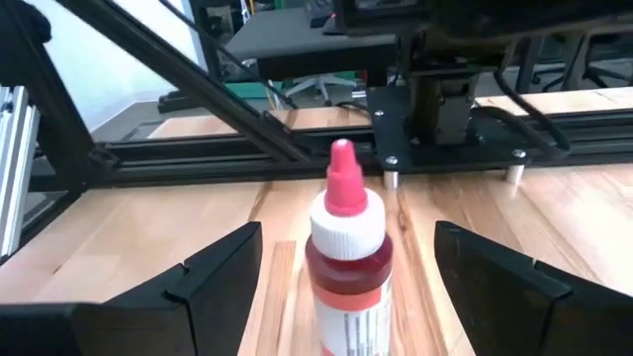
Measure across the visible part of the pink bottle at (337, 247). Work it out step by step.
Actual size ≈ 3.2 cm
Edge pixels: (306, 247), (392, 247)
Size in the image = 392 − 306 = 86 px
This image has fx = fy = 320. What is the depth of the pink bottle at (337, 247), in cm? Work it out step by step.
Distance = focal length × actual size / size in the image = 320 × 3.2 / 86 = 11.9 cm
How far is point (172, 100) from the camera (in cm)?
295.2
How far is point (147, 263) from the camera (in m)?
0.231
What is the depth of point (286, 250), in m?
0.231
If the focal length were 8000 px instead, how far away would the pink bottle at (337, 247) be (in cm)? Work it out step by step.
Distance = focal length × actual size / size in the image = 8000 × 3.2 / 86 = 297.7 cm
